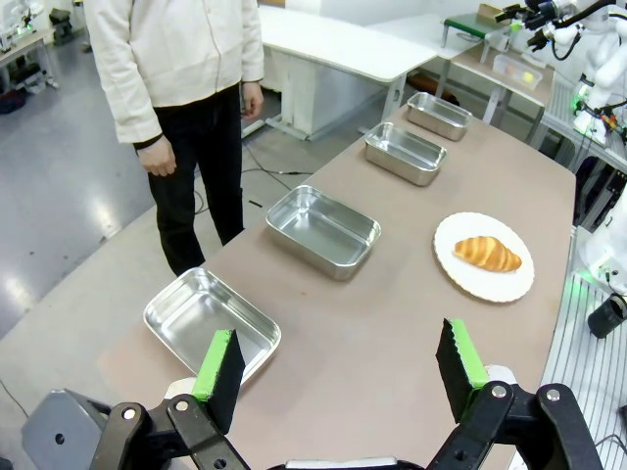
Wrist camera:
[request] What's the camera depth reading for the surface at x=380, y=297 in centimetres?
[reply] 58.5 cm
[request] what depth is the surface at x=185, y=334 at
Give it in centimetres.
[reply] 50.8 cm
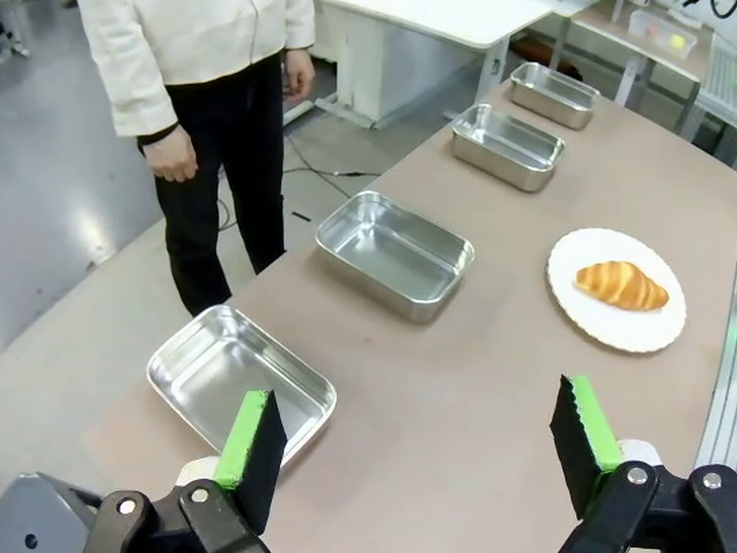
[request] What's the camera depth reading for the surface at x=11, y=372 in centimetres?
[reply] 143.3 cm
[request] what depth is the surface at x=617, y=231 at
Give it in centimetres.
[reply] 73.2 cm
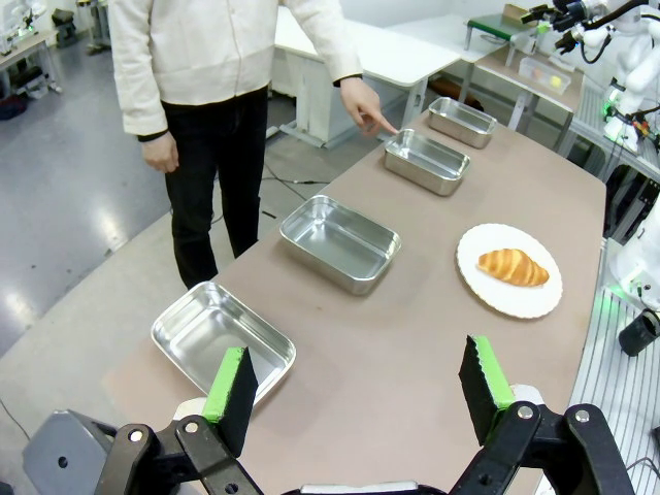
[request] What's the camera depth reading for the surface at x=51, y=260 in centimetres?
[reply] 164.9 cm
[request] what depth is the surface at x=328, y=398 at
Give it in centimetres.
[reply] 48.5 cm
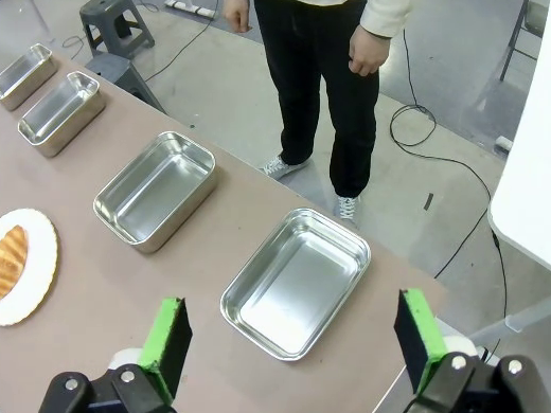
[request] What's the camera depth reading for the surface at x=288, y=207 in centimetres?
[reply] 57.8 cm
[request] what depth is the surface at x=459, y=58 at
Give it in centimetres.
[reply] 198.0 cm
